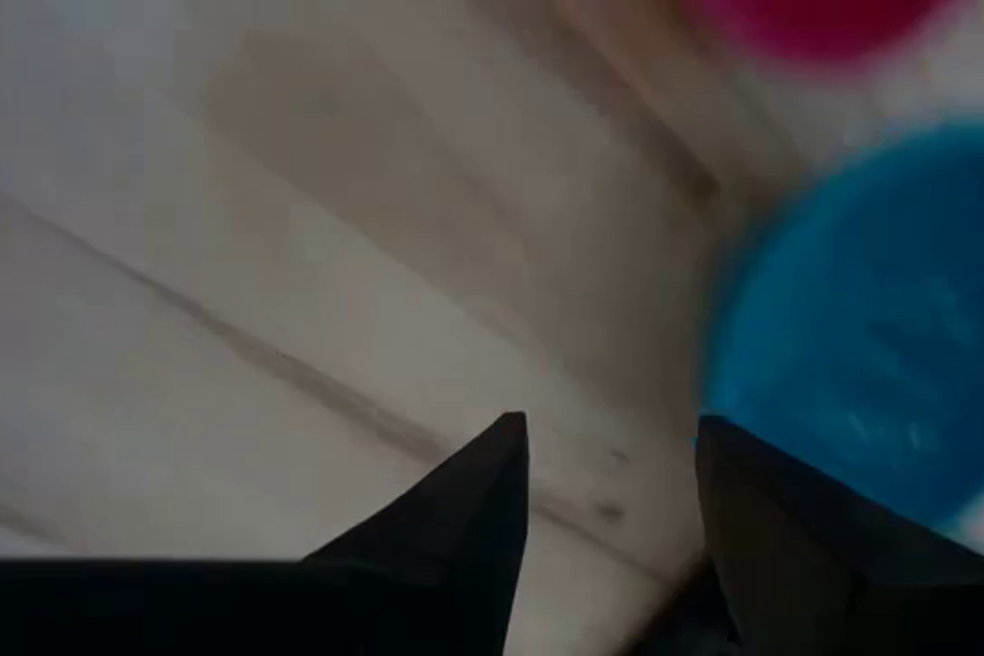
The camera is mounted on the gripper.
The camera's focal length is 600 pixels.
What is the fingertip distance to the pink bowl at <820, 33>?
Measured at the fingertips, my distance to the pink bowl at <820, 33> is 12.9 centimeters.
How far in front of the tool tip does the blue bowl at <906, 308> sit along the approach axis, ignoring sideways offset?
The remaining forward travel before the fingers are even with the blue bowl at <906, 308> is 10.5 centimeters.
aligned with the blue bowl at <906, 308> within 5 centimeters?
no
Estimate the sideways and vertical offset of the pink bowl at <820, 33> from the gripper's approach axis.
To line the gripper up with the pink bowl at <820, 33> in its own frame, it should move 6.3 centimeters right and 7.5 centimeters up.
